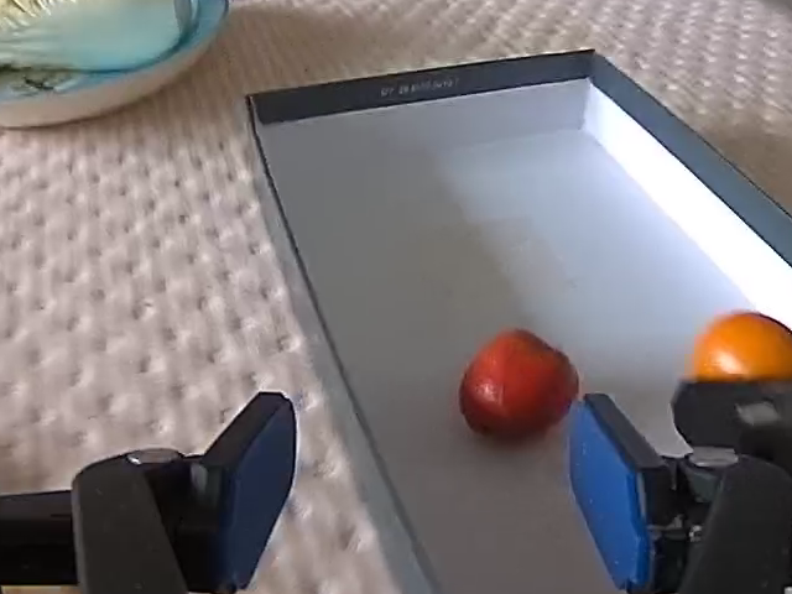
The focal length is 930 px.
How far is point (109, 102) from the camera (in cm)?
45.3
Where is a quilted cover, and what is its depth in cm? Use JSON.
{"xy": [62, 297], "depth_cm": 33.9}
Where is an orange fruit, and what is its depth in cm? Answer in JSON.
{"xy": [749, 348], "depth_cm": 23.0}
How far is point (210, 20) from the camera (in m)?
0.50
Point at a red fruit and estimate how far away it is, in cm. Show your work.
Position in the image: (522, 386)
Edges: (475, 430), (556, 349)
Size in pixels = sqrt((556 - 475)^2 + (430 - 349)^2) = 115 px
True size ≈ 3.5 cm
Distance = focal length * true size / size in pixels = 930 * 3.5 / 115 = 28.3 cm
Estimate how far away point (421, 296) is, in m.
0.34
